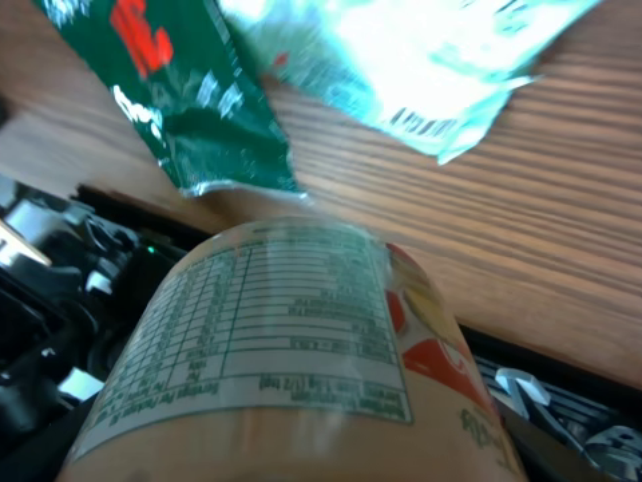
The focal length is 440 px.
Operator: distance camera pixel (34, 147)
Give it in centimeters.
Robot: Approximately 43.5 cm.
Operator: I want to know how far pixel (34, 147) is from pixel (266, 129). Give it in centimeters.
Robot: Approximately 40.7 cm.
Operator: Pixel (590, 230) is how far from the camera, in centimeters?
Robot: Approximately 20.0 cm.
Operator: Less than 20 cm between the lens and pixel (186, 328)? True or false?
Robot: True.
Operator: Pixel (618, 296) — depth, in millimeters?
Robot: Approximately 228 mm.
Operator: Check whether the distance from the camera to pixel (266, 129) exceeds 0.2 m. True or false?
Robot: False.
